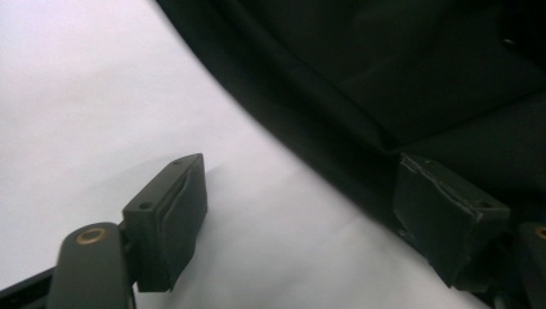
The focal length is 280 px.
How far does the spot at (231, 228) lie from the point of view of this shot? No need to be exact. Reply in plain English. About 4 inches from the camera.
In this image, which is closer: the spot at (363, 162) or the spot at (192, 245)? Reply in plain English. Should be the spot at (192, 245).
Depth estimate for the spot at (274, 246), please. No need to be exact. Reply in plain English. Its depth is about 4 inches.
